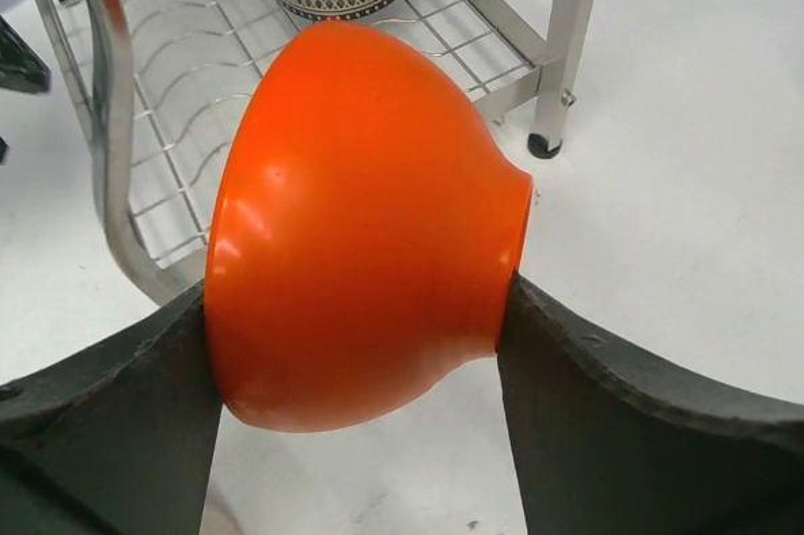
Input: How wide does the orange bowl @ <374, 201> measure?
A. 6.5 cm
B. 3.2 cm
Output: A.
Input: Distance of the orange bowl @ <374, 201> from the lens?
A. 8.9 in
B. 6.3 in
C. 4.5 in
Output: C.
